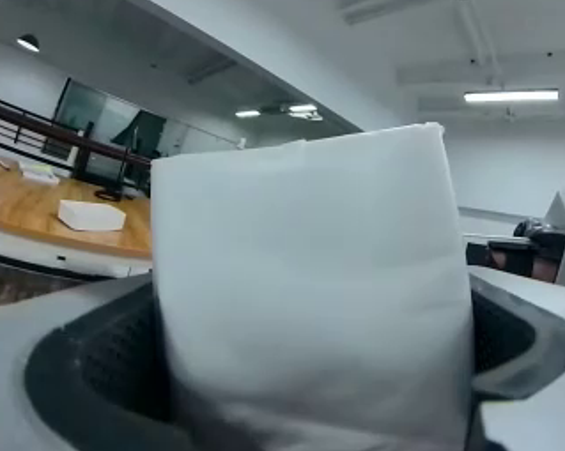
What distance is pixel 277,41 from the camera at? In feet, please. 7.4 ft
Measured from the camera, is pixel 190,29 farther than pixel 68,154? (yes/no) no
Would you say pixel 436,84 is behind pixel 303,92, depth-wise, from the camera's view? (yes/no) yes
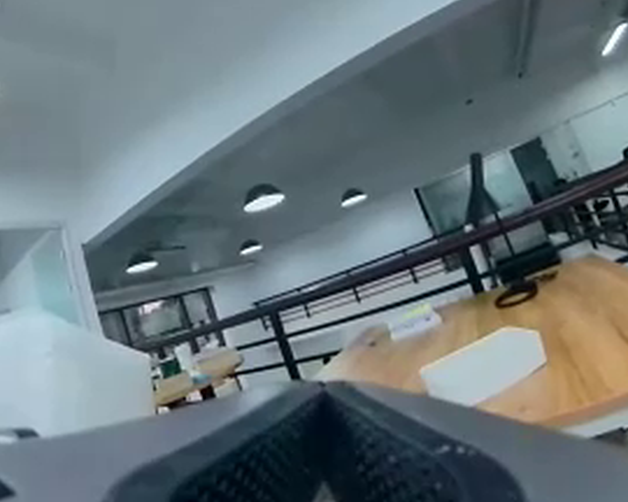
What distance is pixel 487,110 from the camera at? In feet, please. 20.7 ft
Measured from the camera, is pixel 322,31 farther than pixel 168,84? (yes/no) no
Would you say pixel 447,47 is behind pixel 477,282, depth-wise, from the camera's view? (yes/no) yes
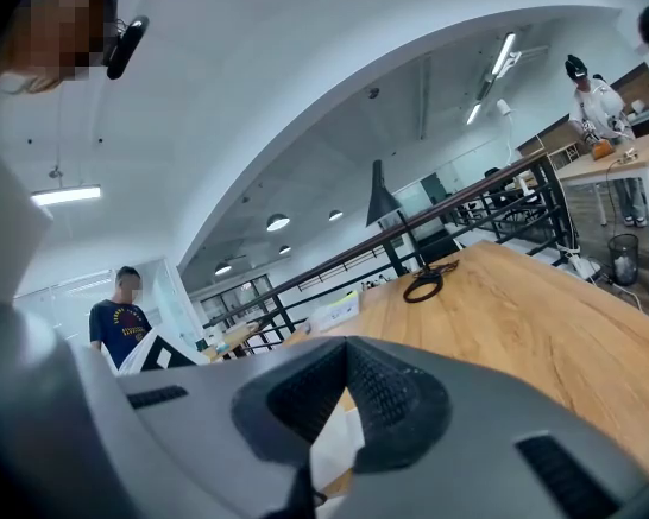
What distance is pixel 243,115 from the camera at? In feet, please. 4.9 ft
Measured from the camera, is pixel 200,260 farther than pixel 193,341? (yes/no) yes
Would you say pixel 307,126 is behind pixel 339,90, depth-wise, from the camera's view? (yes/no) yes
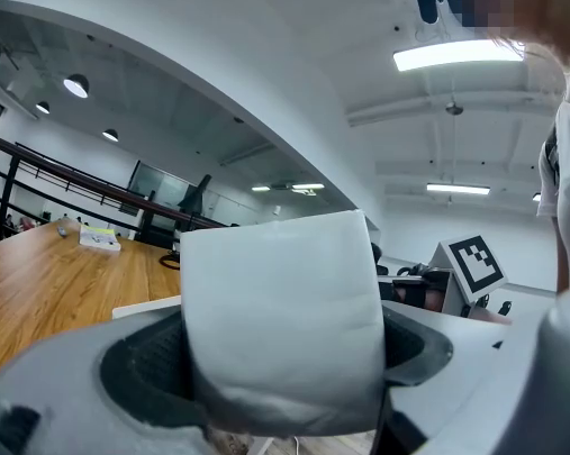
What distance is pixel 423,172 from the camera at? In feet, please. 9.6 ft
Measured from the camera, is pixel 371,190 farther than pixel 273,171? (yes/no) no
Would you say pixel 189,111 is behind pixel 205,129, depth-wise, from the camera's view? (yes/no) no
